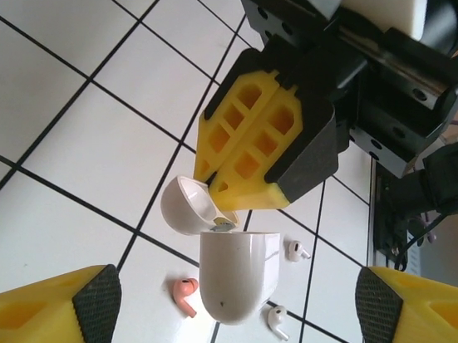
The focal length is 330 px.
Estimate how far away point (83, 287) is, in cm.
7.8
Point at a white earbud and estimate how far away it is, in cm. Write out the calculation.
Pixel: (278, 313)
Opposite edges: (276, 307), (279, 337)
Size in pixels = sqrt((279 - 276)^2 + (337 - 307)^2) = 30 px
True size ≈ 2.9 cm
Distance = focal length * true size / size in pixels = 330 * 2.9 / 30 = 31.9 cm
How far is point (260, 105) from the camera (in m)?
0.137
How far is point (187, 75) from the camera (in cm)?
36.2
